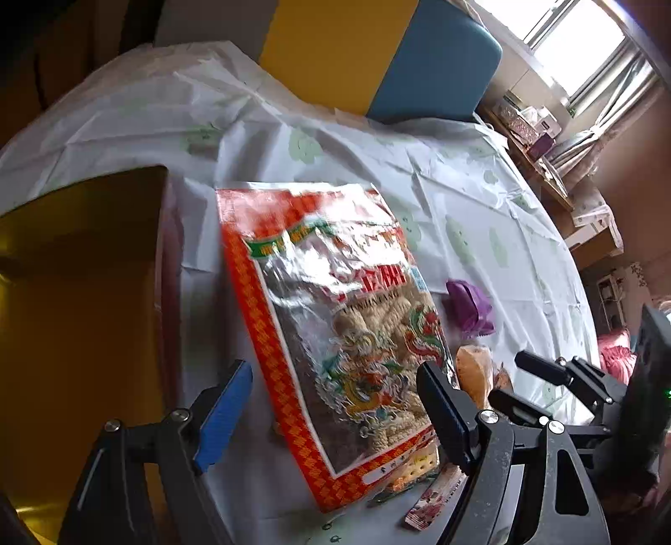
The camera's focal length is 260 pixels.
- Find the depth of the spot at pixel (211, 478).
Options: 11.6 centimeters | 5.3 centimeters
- 11.6 centimeters
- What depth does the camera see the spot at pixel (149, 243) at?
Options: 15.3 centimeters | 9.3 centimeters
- 15.3 centimeters
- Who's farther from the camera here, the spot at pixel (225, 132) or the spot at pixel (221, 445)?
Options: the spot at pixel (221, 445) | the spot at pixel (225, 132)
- the spot at pixel (225, 132)
